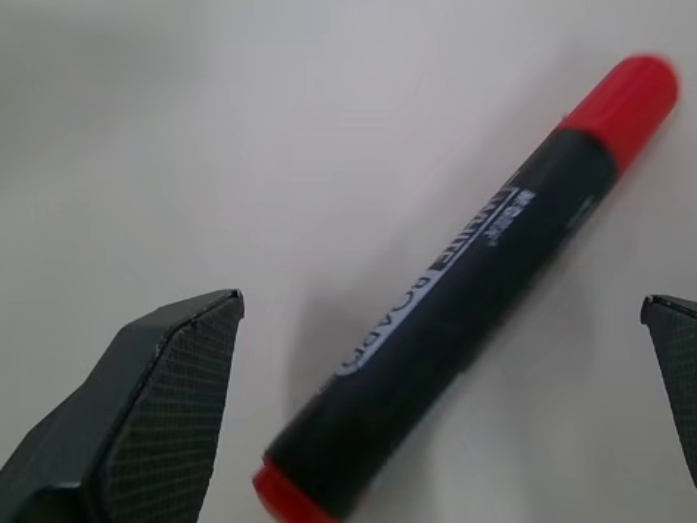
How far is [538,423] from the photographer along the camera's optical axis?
0.356 feet

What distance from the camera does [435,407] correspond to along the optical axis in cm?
11.4

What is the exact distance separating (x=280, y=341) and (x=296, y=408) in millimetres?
14

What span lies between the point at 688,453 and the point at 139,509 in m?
0.08

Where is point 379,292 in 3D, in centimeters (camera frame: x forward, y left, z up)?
(12.5, -0.7, -0.7)

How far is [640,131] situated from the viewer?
0.13 metres

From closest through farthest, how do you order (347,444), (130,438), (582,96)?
(130,438)
(347,444)
(582,96)

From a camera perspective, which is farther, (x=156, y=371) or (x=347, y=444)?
(x=347, y=444)

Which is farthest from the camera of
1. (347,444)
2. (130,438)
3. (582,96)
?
(582,96)

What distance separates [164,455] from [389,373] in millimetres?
46

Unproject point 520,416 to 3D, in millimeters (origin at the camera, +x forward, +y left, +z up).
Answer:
(110, -33, -30)

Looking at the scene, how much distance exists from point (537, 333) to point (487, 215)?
26 millimetres

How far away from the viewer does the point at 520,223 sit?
0.11 meters

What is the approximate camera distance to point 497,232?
113mm

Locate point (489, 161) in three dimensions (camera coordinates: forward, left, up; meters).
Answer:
(0.137, -0.034, 0.024)

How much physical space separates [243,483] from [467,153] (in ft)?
0.29

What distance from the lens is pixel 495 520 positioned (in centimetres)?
10.3

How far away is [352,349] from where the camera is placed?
0.12m

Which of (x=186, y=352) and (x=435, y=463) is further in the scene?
(x=435, y=463)

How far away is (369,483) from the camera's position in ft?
0.34

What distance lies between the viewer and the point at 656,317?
0.10 m
